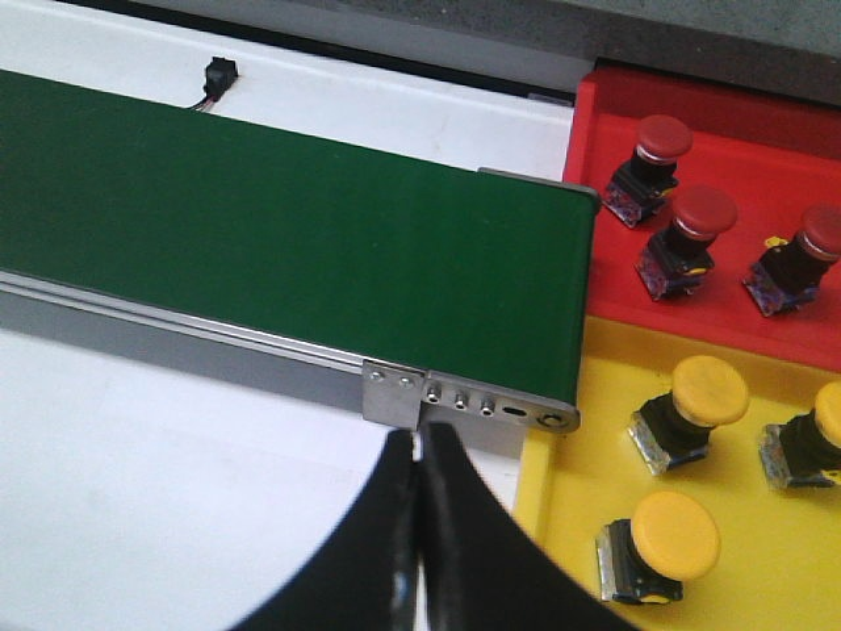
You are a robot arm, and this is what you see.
Prompt: Which direction, left or right, aligns the end effector with the yellow tray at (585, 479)?
Response: right

Prompt: Robot, how far forward along the gripper's pointing direction is the yellow button at (673, 529) from your fingertips? A rough figure will do.
Response: about 5 inches

Prompt: State the gripper-frame displacement from the fingertips to the red-capped button at (664, 137). A rough figure will do.
Response: right: 6 inches, up: 1 inch, forward: 13 inches

